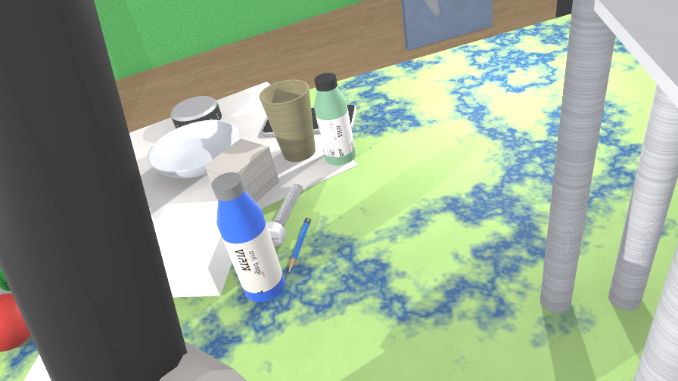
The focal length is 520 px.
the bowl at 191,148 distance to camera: 87 centimetres
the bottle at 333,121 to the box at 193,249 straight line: 26 centimetres
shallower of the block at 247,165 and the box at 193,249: The box
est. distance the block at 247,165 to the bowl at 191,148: 21 centimetres
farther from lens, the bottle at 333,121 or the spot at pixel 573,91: The bottle at 333,121
